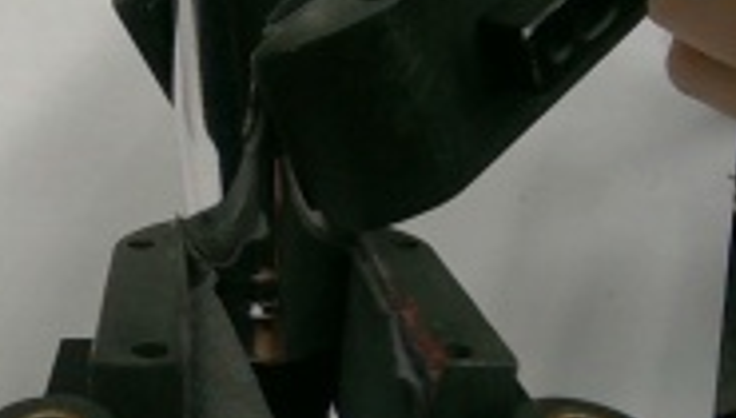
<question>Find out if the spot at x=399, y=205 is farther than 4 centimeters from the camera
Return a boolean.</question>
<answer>true</answer>
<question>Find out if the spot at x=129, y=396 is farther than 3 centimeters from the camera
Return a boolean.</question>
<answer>true</answer>
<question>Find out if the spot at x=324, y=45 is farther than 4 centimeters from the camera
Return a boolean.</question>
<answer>true</answer>
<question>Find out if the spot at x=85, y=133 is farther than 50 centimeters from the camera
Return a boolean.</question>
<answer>false</answer>
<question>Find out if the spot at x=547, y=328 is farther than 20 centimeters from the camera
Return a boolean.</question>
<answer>true</answer>
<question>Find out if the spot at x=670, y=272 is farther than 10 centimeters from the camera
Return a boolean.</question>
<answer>true</answer>
